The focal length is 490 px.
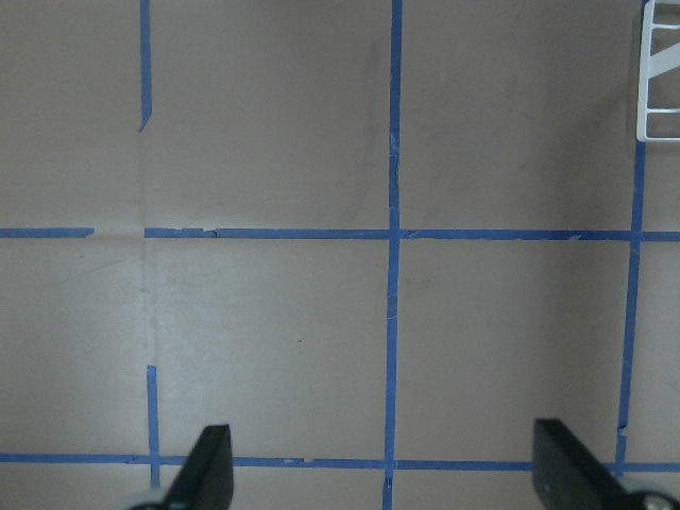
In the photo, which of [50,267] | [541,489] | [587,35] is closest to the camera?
[541,489]

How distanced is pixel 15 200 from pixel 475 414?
516 mm

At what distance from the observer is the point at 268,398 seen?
1.676 feet

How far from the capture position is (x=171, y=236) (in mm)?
497

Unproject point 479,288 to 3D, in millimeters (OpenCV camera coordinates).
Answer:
(138, 33, 496)

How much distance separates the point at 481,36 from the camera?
18.59 inches

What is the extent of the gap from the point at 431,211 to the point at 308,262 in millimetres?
133

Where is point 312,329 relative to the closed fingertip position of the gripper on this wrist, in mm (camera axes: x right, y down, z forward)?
(-42, 19, 343)

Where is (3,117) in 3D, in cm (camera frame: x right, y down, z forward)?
(-33.6, -13.7, 48.8)

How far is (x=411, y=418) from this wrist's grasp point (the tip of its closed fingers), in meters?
0.37

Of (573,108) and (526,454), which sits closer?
(573,108)

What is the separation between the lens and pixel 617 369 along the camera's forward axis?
501 mm

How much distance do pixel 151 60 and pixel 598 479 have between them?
50.4cm

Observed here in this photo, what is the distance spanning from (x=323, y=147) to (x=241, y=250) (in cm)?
13.1

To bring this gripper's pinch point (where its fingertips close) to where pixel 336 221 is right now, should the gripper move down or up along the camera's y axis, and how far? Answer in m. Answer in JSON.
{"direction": "up", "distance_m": 0.091}

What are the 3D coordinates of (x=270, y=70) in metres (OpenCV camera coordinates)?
(-0.070, -0.179, 0.479)

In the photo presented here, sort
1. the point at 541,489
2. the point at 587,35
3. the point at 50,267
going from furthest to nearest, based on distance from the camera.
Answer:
1. the point at 50,267
2. the point at 587,35
3. the point at 541,489

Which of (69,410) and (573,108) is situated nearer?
(573,108)

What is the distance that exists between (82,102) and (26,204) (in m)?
0.12

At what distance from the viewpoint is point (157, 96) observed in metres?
0.48

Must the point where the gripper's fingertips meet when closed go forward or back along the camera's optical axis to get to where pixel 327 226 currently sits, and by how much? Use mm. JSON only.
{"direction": "forward", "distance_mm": 333}

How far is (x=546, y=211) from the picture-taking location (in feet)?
1.60

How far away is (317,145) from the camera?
1.592 feet

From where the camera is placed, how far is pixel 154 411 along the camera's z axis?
0.51 metres

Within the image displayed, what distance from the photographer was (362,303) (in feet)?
1.64

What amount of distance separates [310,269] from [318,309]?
4.2 cm
